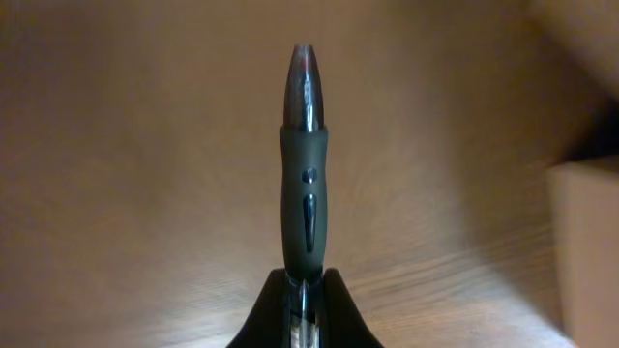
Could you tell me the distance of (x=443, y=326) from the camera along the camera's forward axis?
221 millimetres

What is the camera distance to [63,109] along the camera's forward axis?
203mm

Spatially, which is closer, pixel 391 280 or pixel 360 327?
pixel 360 327

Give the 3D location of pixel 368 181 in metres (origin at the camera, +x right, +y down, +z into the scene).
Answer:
(0.037, 0.004, 0.201)

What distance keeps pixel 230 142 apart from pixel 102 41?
0.329ft

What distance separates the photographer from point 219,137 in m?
0.201

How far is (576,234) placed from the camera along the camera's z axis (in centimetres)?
18.6

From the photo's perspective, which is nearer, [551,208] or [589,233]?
[589,233]

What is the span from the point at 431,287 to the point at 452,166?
0.279 feet

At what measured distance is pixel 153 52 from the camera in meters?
0.192

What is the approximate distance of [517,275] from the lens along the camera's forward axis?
8.25 inches

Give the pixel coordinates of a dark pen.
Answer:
[305, 164]

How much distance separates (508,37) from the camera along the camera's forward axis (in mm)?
178

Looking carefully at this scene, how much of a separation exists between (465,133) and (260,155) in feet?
0.420

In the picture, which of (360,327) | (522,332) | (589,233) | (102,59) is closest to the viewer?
(360,327)

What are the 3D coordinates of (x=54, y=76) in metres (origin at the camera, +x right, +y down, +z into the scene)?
(-0.164, -0.063, 0.199)

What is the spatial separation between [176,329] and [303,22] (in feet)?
0.765

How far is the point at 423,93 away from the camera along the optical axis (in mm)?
188
